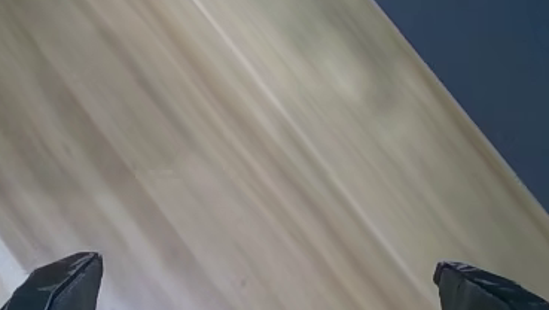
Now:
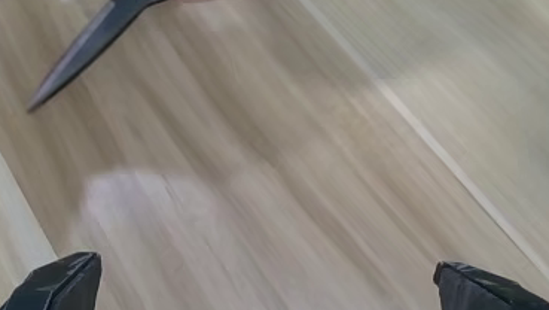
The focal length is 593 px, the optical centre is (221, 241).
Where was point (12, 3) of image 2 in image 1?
out of view
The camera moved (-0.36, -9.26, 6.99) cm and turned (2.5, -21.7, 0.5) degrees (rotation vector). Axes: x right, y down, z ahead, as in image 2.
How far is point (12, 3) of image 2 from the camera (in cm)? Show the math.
Same point in image 1: out of view, so can't triangulate
Depth by eye: about 25.4 cm
